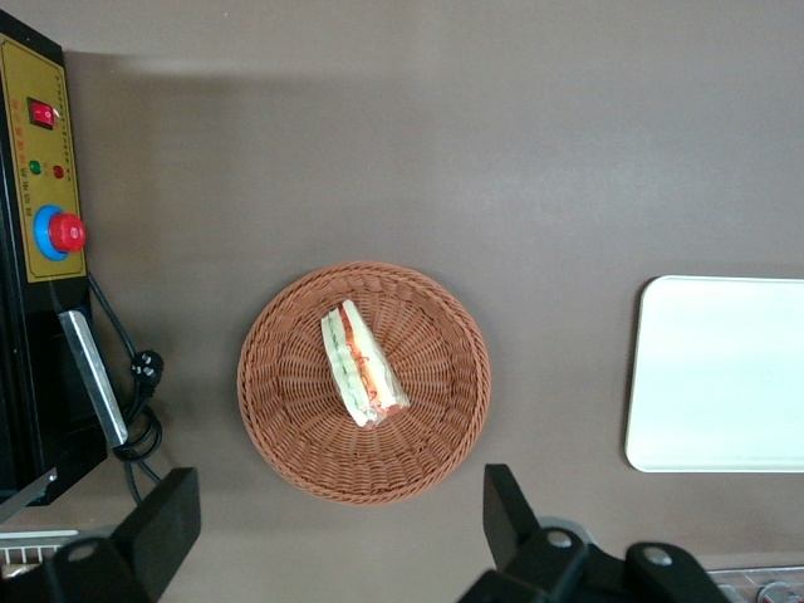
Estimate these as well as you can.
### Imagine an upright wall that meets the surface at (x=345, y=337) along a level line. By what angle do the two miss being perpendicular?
44 degrees

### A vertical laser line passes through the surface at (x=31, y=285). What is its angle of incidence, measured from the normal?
88 degrees

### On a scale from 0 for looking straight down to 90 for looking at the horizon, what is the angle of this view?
8 degrees

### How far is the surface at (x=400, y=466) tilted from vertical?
41 degrees

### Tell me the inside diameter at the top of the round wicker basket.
27cm

